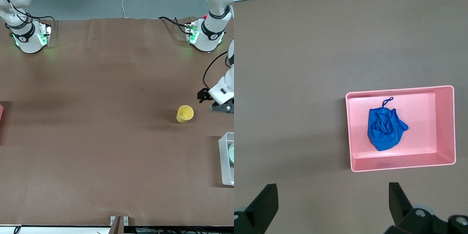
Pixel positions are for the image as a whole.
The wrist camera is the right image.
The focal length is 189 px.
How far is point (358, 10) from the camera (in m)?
0.63
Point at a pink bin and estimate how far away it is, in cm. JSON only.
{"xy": [444, 122], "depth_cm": 60.7}
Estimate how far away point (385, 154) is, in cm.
66.7
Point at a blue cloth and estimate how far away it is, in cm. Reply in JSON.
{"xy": [385, 128], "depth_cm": 62.3}
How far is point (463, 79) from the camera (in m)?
0.65
